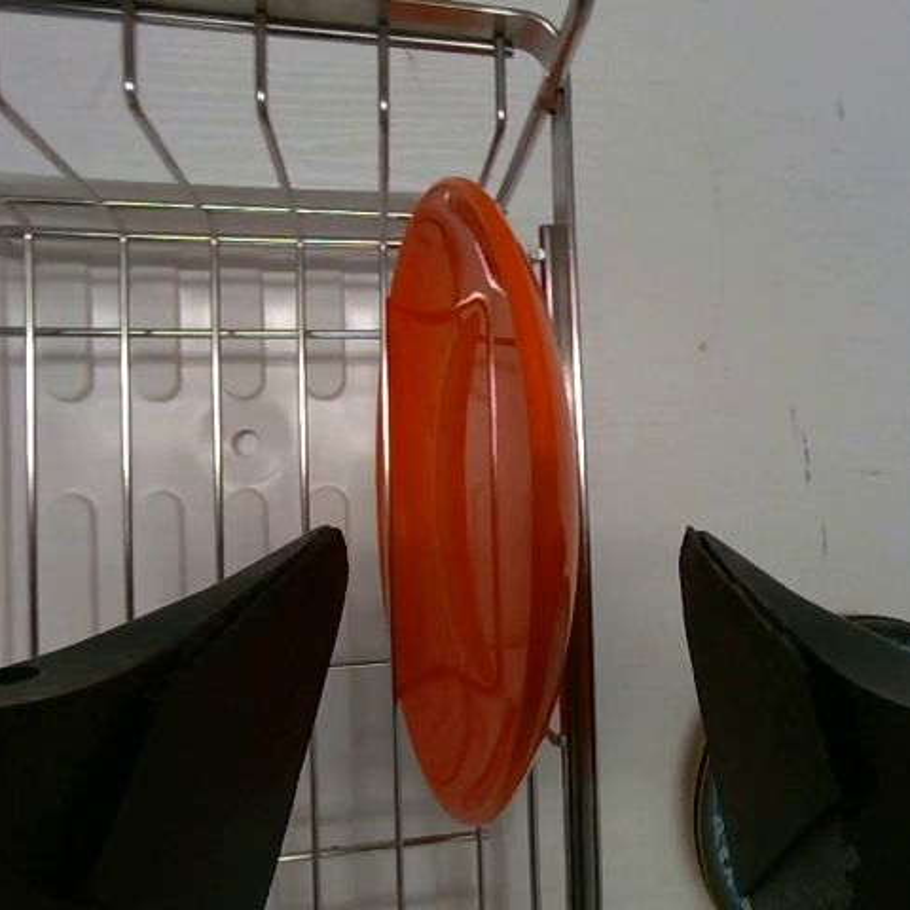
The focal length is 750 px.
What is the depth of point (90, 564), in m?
0.250
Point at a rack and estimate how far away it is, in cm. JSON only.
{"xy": [101, 317], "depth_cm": 25.3}
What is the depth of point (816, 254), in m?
0.330
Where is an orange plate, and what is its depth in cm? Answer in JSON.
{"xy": [452, 302], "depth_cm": 15.7}
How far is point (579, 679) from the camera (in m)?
0.151
